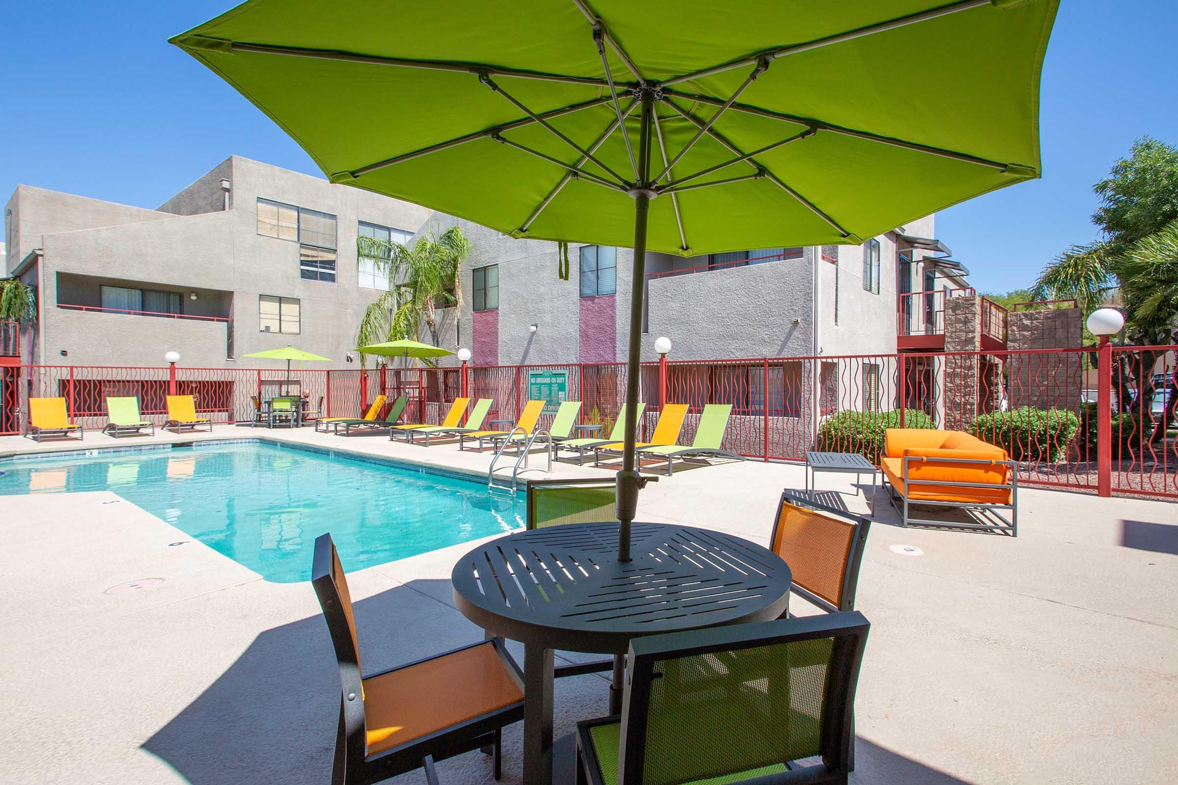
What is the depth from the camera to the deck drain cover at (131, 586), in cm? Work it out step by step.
Opposite edges: (105, 590), (163, 581)
Real size across the view ≈ 35.7 cm
Size in pixels = √((163 − 105)² + (590 − 581)²) = 59 px
Focal length ≈ 580 px
Depth = focal length × real size ÷ size in pixels = 580 × 35.7 ÷ 59 = 350.9 cm
